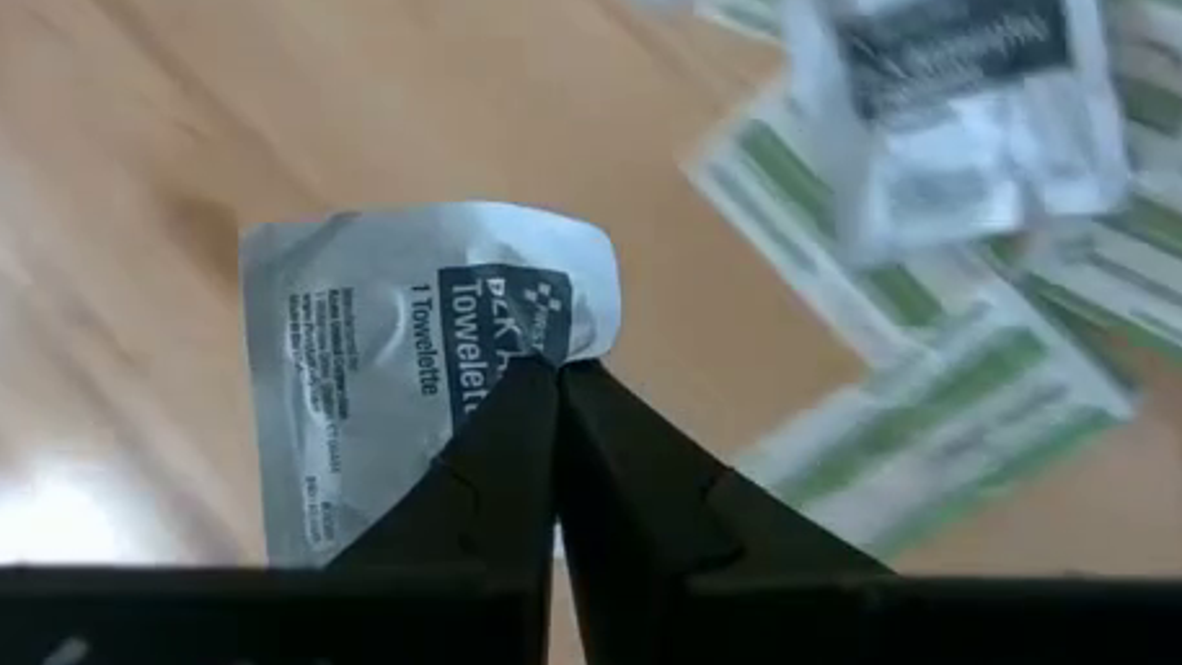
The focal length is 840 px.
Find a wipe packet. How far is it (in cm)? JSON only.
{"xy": [927, 438], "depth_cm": 16.3}
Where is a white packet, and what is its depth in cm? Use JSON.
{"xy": [402, 296], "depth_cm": 11.3}
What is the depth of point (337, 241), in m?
0.115
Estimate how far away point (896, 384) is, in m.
0.164
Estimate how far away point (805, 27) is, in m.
0.160
